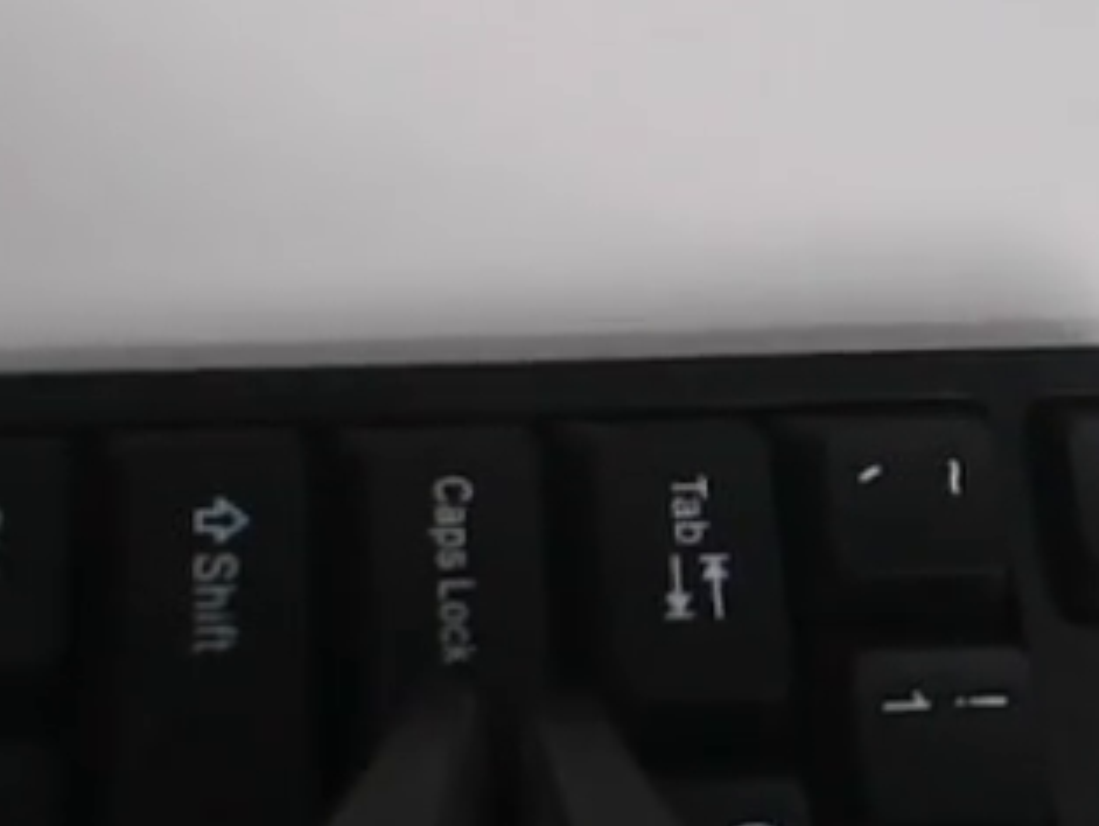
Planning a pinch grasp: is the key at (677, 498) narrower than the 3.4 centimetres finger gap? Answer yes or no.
yes
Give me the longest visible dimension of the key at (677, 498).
~2.3 centimetres
